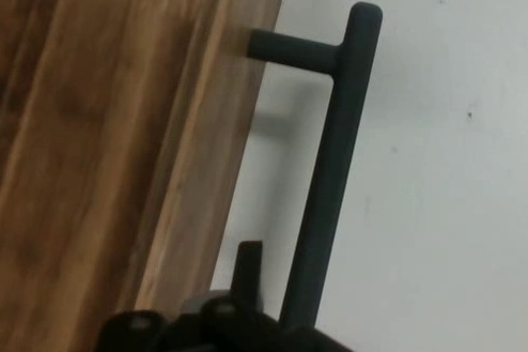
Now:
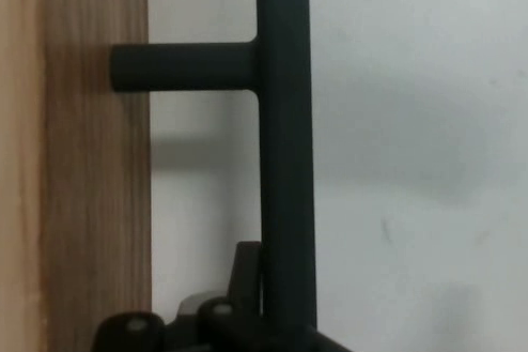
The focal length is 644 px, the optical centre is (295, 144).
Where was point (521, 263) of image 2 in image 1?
out of view
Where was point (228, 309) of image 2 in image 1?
on the gripper
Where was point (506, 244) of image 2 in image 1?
out of view
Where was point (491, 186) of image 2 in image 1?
out of view
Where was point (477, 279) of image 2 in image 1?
out of view
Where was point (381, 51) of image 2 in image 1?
out of view
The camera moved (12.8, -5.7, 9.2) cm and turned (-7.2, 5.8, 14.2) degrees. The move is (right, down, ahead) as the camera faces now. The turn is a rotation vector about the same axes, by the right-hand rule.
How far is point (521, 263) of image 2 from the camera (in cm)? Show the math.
In image 1: out of view, so can't triangulate
Estimated depth: about 25.6 cm
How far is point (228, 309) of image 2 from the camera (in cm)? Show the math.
In image 1: it moves with the camera, so can't triangulate
Estimated depth: about 13.1 cm
